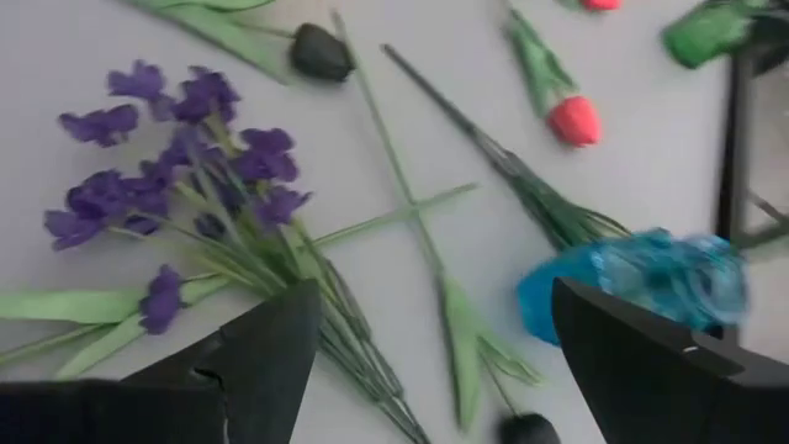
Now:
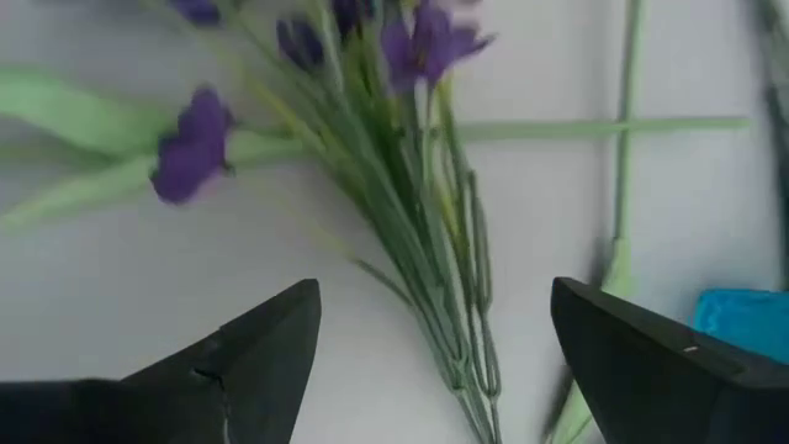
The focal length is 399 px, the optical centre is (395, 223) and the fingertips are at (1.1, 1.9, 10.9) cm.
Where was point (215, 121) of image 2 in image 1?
[172, 281]
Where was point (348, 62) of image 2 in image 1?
[239, 226]
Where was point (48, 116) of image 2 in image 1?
[73, 311]
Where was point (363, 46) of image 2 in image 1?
[244, 217]
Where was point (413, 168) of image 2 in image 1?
[295, 271]
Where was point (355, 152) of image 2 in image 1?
[258, 272]
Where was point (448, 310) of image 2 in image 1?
[346, 346]
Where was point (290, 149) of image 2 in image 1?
[220, 284]
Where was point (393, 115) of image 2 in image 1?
[273, 246]
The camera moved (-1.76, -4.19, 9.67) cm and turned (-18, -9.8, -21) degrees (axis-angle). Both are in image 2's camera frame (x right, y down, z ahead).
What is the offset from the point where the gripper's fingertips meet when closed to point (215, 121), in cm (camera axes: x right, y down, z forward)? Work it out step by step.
Same point in image 1: (172, 281)
Lens distortion: small
Without the rotation = (172, 281) rotated by (18, 9.8, 21) degrees = (265, 89)
Shift in x = 265 - 215 = 50 px
Pixels from centre = 265 - 395 = -130 px
Depth = (focal length * move right - pixels from centre * move ahead) / shift = (399 * (-1.76) - (-130) * 9.67) / 50 = (-702.24 - (-1257.1)) / 50 = 554.86 / 50 = 11.1 cm
Right of the camera = (x - centre x) * depth / focal length = (215 - 395) * 11.1 / 399 = -5.0 cm
Down from the camera = (y - centre y) * depth / focal length = (121 - 223) * 11.1 / 399 = -2.8 cm
From the fingertips = (right, down, depth) - fingertips = (-5.0, -2.8, 11.1) - (1.1, 1.9, 10.9) = (-6.1, -4.7, 0.2) cm
Is that point where the fingertips would close? no
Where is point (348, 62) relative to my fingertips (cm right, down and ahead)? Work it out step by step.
Same point in image 1: (239, 226)
Lens distortion: small, but the point shifts too little to triangulate reliably
Depth ~ 11.0 cm
Right of the camera = (x - centre x) * depth / focal length = (348 - 395) * 11.0 / 399 = -1.3 cm
Down from the camera = (y - centre y) * depth / focal length = (62 - 223) * 11.0 / 399 = -4.4 cm
From the fingertips = (right, down, depth) - fingertips = (-1.3, -4.4, 11.0) - (1.1, 1.9, 10.9) = (-2.4, -6.3, 0.1) cm
Is that point where the fingertips would close? no
